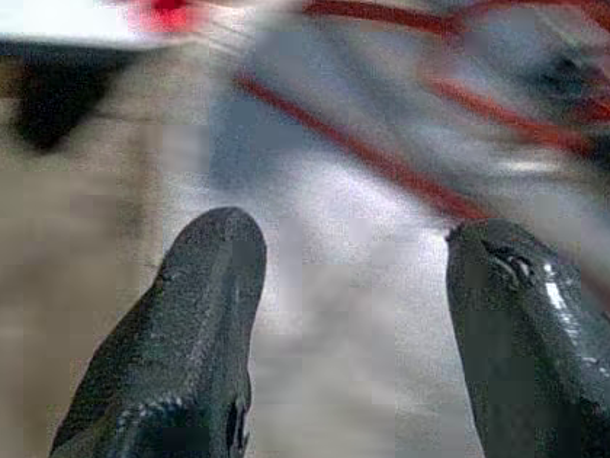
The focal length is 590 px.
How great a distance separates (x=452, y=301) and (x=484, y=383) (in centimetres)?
1.9

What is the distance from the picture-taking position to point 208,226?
0.280ft

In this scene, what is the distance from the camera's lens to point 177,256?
0.255ft

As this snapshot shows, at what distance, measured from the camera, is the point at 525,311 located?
69 millimetres

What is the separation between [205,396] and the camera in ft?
0.20

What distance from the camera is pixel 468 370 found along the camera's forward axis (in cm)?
9.5

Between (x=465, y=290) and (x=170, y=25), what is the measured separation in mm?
535

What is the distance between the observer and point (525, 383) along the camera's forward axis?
70mm

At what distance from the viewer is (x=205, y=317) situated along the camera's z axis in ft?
0.22

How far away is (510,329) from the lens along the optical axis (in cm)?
7.4

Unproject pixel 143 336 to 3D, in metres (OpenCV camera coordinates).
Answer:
(-0.018, 0.012, 0.065)

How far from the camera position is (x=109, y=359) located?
0.214 ft

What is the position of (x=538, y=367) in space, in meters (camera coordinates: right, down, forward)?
(0.026, 0.015, 0.067)

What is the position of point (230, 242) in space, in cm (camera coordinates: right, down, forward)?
(-1.0, 0.2, 8.1)

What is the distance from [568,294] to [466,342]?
2.7 centimetres
